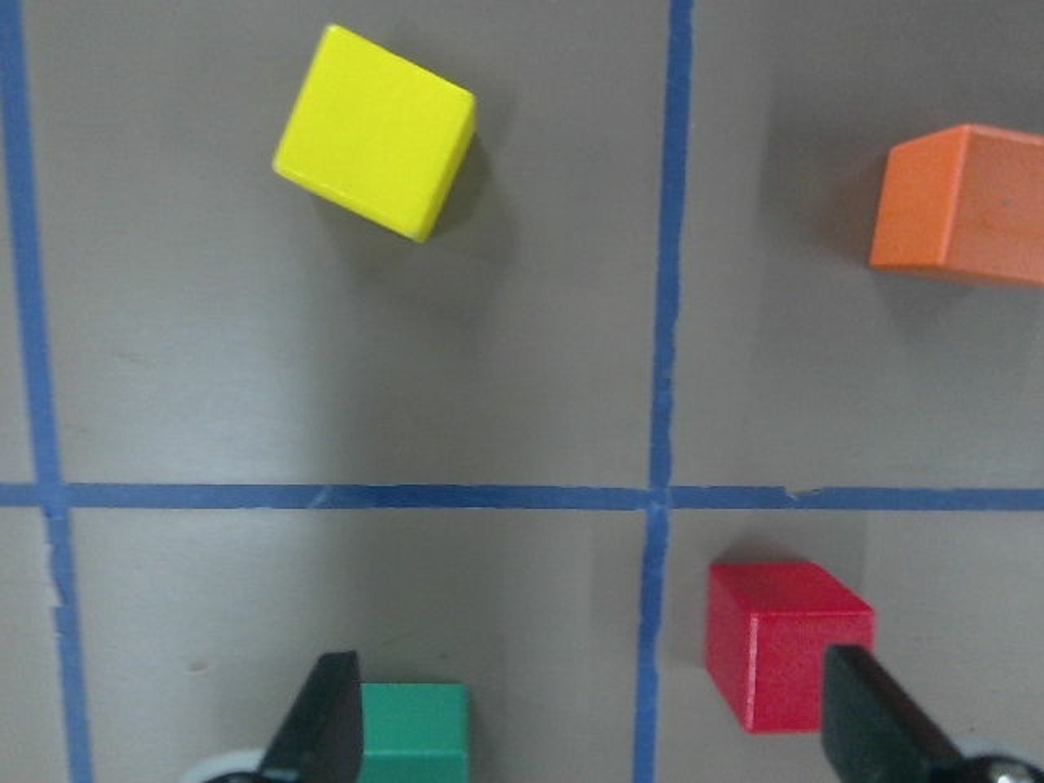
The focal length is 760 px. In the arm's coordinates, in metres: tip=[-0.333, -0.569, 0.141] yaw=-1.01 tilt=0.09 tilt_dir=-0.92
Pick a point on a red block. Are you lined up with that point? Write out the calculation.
Red block: at (774, 612)
Spot straight below the gripper: (527, 497)
Offset right in the image ≈ 0.087 m
Offset up in the image ≈ -0.037 m
Image right, in the arm's axes = (cos(yaw), sin(yaw)) = (cos(-1.01), sin(-1.01)) = (0.532, -0.847)
Image up, in the arm's axes = (-sin(yaw), cos(yaw)) = (0.847, 0.532)
Move = offset right * image right + offset up * image up = 0.087 * (0.532, -0.847) + (-0.037) * (0.847, 0.532) = (0.015, -0.093) m
New position = tip + move = (-0.333, -0.569) + (0.015, -0.093) = (-0.318, -0.662) m
Length of the move = sqrt(0.015^2 + (-0.093)^2) = 0.094 m
Lined up (within 0.02 m)? 0.094 >= 0.02, so no
